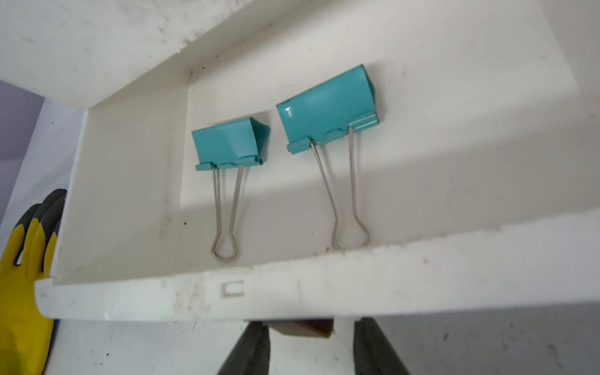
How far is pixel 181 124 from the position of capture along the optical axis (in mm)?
223

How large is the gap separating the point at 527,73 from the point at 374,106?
0.064 m

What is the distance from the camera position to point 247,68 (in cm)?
20.1

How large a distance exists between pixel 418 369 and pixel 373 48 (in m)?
0.149

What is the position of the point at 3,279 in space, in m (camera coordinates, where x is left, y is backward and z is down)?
(0.310, -0.301, 0.089)

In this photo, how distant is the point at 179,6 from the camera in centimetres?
11.0

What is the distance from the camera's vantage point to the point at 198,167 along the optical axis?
0.191 m

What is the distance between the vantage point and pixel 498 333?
10.7 cm

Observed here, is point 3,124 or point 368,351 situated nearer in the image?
point 368,351

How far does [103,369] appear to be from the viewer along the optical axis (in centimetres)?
22.7

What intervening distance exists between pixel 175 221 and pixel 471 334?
0.636 feet

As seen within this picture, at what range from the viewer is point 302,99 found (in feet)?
0.490

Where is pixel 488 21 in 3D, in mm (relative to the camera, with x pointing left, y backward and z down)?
(-87, -122, -72)

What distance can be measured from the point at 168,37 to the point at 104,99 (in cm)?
9.0

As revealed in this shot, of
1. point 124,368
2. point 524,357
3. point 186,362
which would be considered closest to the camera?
point 524,357

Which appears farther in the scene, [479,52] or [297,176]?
[297,176]

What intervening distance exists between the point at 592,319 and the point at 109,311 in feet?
0.615

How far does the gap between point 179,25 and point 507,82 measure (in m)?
0.144

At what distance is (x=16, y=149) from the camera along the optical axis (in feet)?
1.658

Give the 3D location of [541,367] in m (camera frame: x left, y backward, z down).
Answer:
(-0.088, -0.099, 0.061)

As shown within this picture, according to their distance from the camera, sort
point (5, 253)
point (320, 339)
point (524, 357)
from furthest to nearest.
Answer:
point (5, 253) → point (320, 339) → point (524, 357)

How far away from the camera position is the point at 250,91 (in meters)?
0.195

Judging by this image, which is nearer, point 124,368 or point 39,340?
point 124,368
